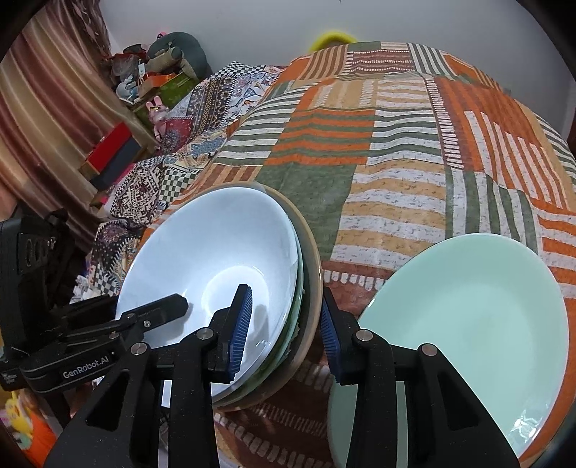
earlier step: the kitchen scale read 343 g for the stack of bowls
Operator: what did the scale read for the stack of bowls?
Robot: 343 g
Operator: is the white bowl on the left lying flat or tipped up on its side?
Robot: tipped up on its side
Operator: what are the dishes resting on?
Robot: they're on a striped, patchwork-style cloth in orange, green and cream.
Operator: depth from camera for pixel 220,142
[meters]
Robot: Roughly 0.605 meters.
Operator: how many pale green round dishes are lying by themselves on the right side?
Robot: there is one.
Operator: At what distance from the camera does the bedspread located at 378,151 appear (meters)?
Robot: Roughly 0.195 meters.
